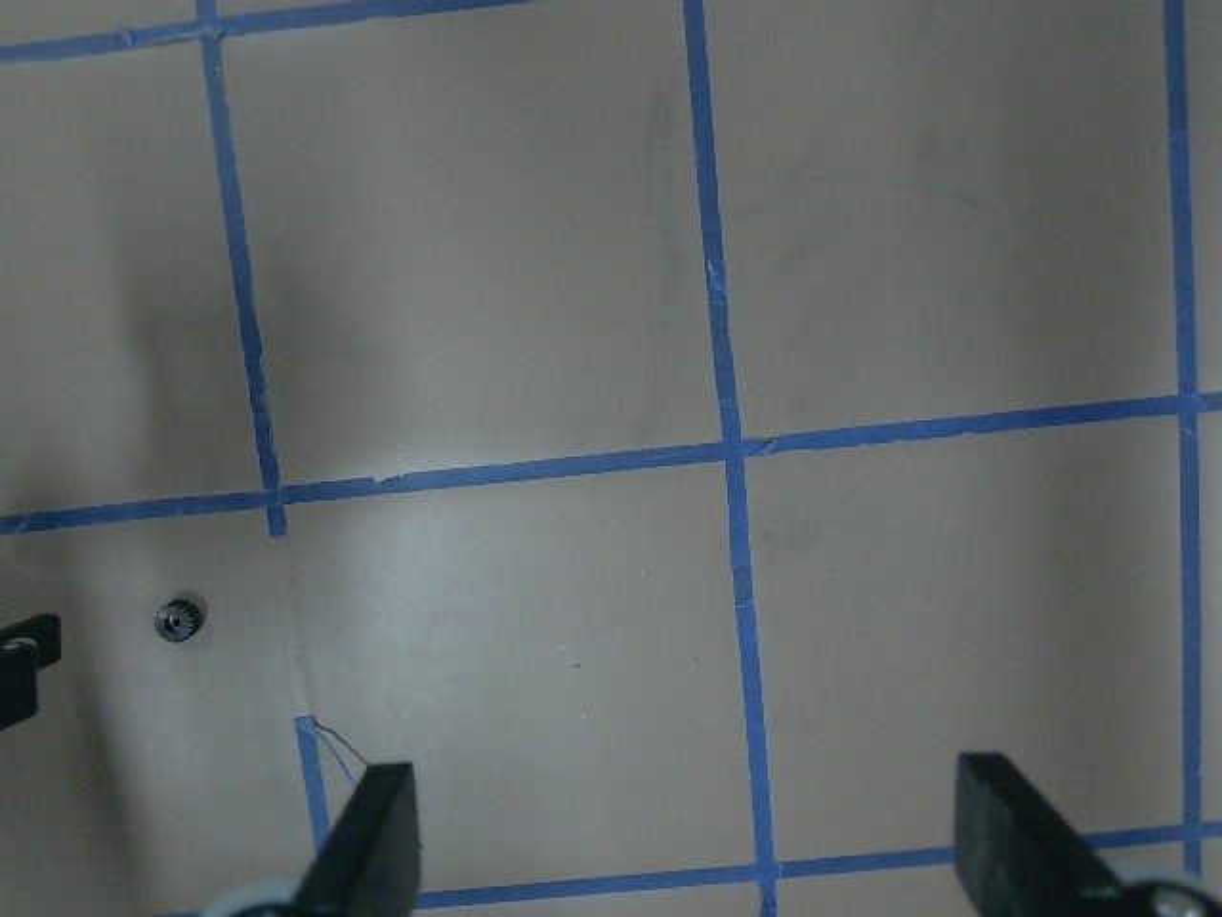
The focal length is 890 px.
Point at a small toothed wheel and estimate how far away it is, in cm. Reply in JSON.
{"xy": [180, 619], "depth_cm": 47.8}
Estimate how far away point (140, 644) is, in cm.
48.7
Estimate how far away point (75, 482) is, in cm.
47.5
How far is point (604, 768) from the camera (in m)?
0.49
